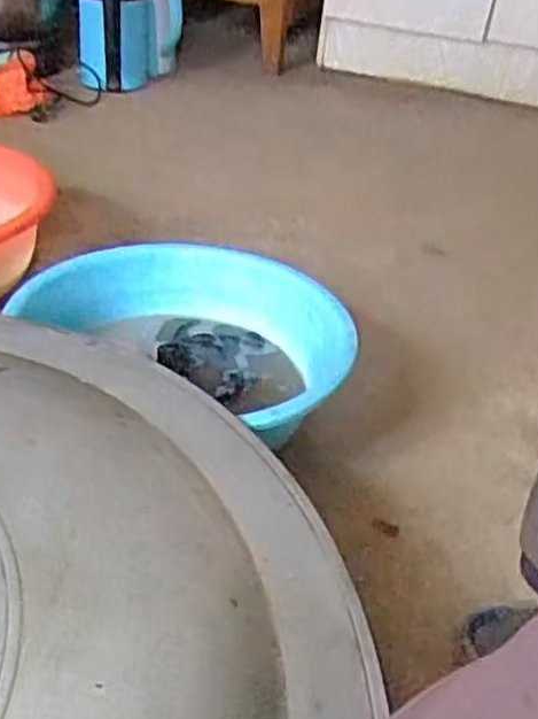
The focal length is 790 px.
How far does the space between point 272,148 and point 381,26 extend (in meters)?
0.50

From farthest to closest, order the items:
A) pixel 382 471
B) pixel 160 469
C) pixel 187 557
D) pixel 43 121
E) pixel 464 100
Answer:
pixel 464 100 → pixel 43 121 → pixel 382 471 → pixel 160 469 → pixel 187 557

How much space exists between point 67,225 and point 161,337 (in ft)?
0.88

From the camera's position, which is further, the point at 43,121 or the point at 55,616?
the point at 43,121

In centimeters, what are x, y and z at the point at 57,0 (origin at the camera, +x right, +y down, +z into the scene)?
(-43.9, -73.1, 168.6)

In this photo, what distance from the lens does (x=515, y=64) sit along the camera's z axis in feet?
6.26

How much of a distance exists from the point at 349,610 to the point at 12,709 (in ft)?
0.78

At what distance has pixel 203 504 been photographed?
562 mm

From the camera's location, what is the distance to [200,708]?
0.43 m

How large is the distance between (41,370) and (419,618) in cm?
38.8

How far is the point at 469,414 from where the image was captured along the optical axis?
0.93 meters

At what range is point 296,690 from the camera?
18.44 inches

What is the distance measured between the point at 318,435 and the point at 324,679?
37.8 centimetres

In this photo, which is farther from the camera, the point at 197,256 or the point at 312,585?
the point at 197,256

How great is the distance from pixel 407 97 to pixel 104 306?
1.33 m

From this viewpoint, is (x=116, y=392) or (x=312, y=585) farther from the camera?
(x=116, y=392)

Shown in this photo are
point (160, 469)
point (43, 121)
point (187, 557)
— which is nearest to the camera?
point (187, 557)

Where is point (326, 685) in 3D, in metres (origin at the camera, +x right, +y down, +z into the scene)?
(0.036, 0.204, 0.479)

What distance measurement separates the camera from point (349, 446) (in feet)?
2.77

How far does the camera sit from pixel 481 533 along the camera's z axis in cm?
76.7

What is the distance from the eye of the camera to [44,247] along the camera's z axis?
1064 millimetres

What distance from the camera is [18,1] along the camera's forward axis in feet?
5.47

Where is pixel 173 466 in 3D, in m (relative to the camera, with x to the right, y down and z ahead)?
(-0.073, 0.082, 0.592)
